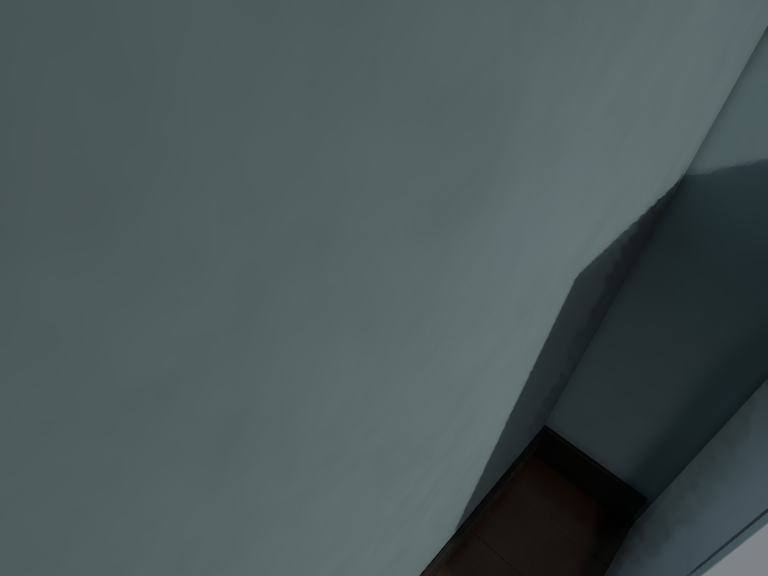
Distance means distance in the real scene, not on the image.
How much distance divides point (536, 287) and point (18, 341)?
1.433ft

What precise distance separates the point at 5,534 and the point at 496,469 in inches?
37.24

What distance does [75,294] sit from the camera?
0.463 feet

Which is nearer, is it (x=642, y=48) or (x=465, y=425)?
(x=642, y=48)

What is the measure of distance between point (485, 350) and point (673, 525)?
22.02 inches

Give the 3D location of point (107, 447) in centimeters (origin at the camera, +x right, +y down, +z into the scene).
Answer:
(-8.8, 5.1, 18.1)

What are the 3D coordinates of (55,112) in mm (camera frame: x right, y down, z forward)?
(-66, -35, 114)

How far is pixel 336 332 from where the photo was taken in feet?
0.85

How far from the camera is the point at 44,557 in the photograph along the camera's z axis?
18.6cm

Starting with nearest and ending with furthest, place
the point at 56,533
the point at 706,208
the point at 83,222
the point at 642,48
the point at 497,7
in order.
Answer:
the point at 83,222
the point at 56,533
the point at 497,7
the point at 642,48
the point at 706,208

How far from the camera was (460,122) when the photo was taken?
24.3 centimetres

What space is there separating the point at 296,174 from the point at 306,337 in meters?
0.08

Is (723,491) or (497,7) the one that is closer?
(497,7)

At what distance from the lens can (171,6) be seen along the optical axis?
121mm

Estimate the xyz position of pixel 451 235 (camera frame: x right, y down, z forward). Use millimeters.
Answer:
(36, -28, 301)

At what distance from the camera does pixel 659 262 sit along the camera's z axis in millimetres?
928

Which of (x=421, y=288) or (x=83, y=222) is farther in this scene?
(x=421, y=288)

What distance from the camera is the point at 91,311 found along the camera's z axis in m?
0.15

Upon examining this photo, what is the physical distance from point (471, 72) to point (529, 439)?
1.07 metres

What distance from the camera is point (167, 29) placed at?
123mm

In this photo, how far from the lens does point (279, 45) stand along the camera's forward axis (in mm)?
148

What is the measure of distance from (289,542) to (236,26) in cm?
32.4

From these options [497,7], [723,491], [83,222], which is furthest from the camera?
[723,491]
